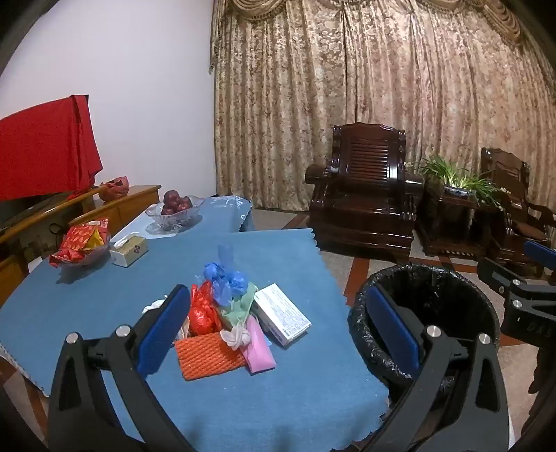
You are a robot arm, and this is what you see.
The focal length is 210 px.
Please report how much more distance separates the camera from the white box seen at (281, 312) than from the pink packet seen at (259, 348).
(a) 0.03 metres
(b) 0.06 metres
b
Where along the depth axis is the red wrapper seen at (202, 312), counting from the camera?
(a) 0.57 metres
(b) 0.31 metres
b
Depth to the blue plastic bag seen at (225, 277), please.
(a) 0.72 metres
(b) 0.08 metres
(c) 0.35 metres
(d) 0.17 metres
c
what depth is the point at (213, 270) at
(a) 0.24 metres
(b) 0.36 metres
b
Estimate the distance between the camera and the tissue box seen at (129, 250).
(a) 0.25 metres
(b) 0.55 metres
b
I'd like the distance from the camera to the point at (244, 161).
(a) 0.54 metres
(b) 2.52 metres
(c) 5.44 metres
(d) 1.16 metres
b
